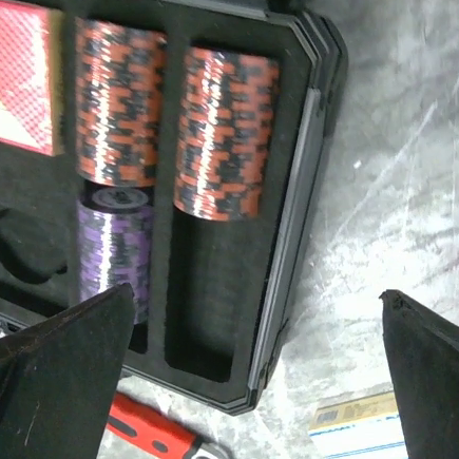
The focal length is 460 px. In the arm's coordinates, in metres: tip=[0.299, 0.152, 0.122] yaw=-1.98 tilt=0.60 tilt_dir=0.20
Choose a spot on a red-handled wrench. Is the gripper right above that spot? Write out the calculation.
Red-handled wrench: pixel (159, 436)
Going straight down, the gripper lands at: (337, 200)
Gap right in the image ≈ -0.124 m
Gap up in the image ≈ -0.197 m
Image right, in the arm's axes = (cos(yaw), sin(yaw)) = (cos(-1.98), sin(-1.98)) = (-0.398, -0.917)
Image up, in the arm's axes = (-sin(yaw), cos(yaw)) = (0.917, -0.398)
Move = gap right × image right + gap up × image up = -0.124 × (-0.398, -0.917) + (-0.197) × (0.917, -0.398) = (-0.131, 0.192) m
New position = tip + move = (0.299, 0.152) + (-0.131, 0.192) = (0.168, 0.344) m
Distance to move = √((-0.131)² + 0.192²) = 0.232 m
Lined up (within 0.02 m)? 0.232 ≥ 0.02, so no
